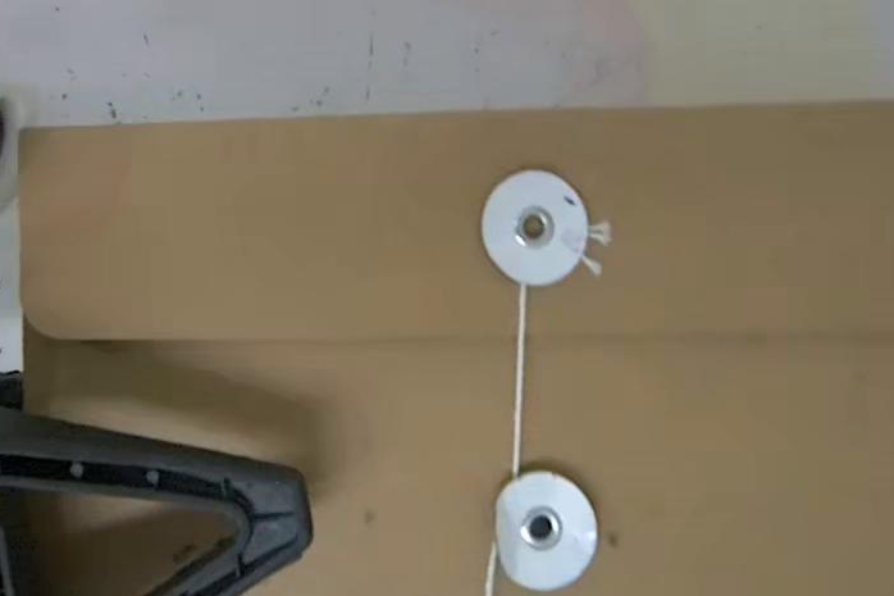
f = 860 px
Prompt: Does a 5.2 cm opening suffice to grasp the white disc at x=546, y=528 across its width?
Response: yep

